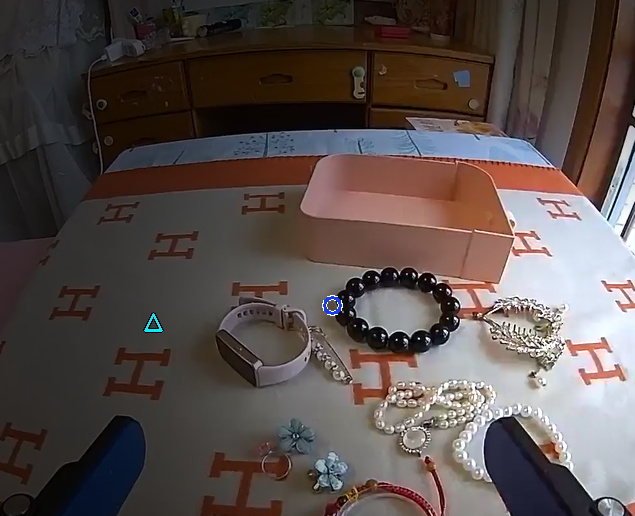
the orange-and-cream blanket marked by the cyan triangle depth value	30 centimetres
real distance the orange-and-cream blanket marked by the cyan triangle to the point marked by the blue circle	14 centimetres
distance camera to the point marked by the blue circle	31 centimetres
